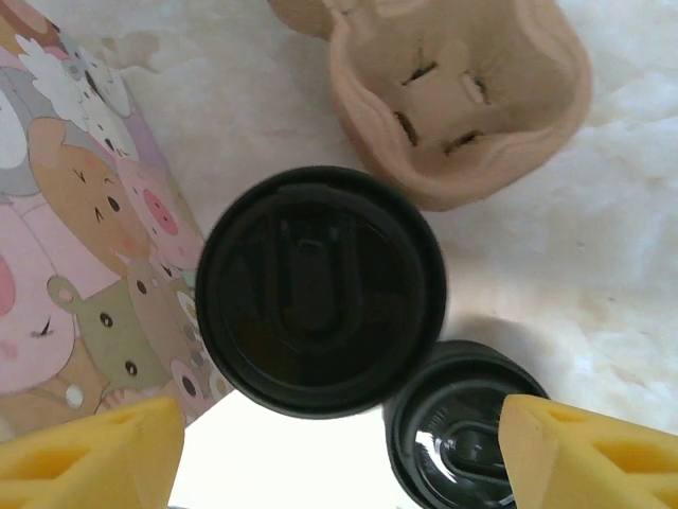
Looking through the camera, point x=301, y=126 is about 10.2 inches away.
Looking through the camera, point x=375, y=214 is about 5.5 inches away.
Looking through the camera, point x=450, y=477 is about 8.1 inches away.
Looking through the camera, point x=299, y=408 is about 5.5 inches away.
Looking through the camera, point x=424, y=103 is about 8.5 inches away.
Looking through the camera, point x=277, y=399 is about 5.5 inches away.
